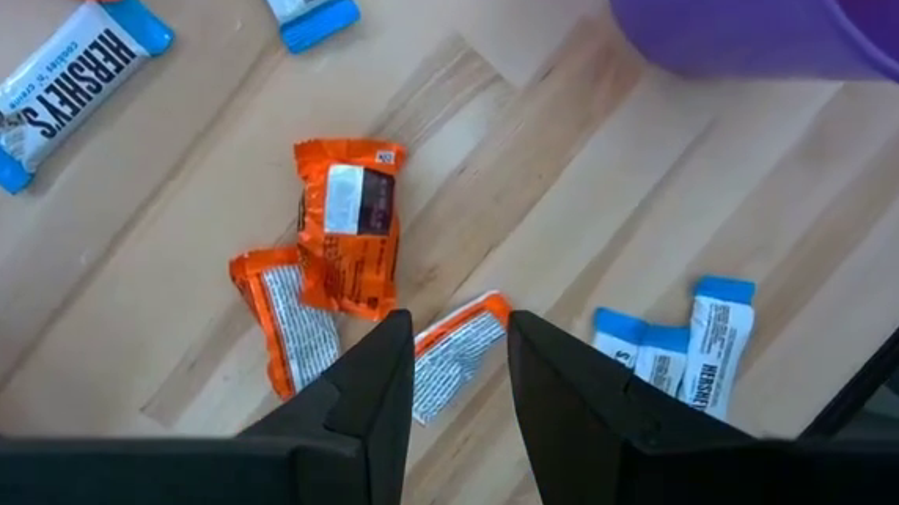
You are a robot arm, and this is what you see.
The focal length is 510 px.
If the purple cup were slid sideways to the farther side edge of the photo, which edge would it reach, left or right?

left

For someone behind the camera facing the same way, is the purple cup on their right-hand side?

yes

